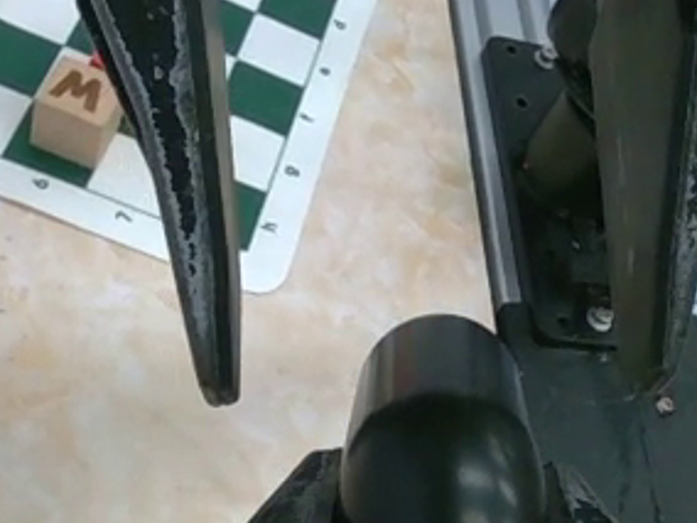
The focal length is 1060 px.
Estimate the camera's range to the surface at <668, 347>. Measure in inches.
5.9
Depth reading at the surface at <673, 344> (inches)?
5.9
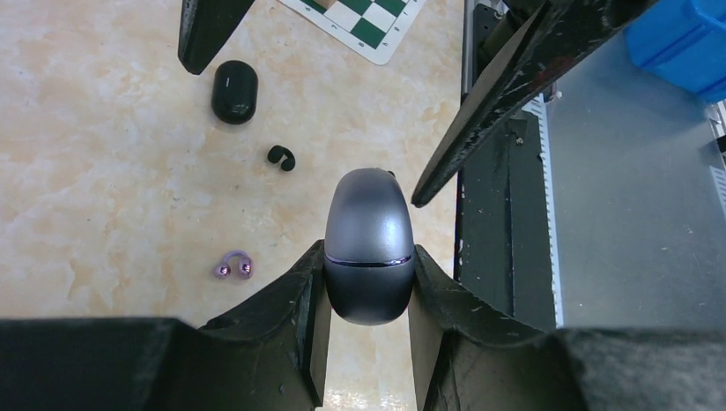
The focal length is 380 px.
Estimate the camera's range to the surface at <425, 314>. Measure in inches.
4.0
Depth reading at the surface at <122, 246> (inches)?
11.4
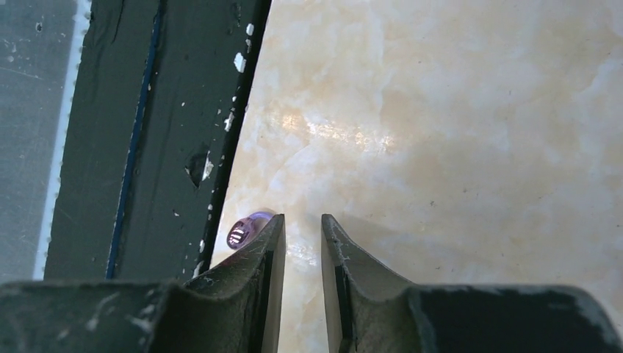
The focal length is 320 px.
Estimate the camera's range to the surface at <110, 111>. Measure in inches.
7.7
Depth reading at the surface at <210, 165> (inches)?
7.2
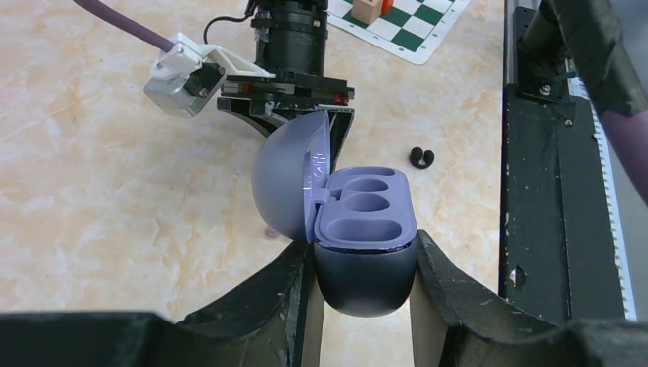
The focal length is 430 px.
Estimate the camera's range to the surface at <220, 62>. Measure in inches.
11.6
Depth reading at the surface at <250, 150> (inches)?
17.5
